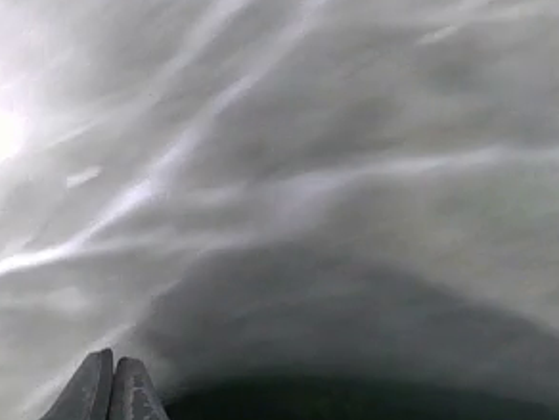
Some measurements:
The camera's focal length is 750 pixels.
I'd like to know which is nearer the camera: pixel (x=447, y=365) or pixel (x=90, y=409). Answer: pixel (x=90, y=409)
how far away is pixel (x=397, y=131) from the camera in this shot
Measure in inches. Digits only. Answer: 6.4
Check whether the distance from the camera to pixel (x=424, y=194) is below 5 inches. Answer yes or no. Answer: no
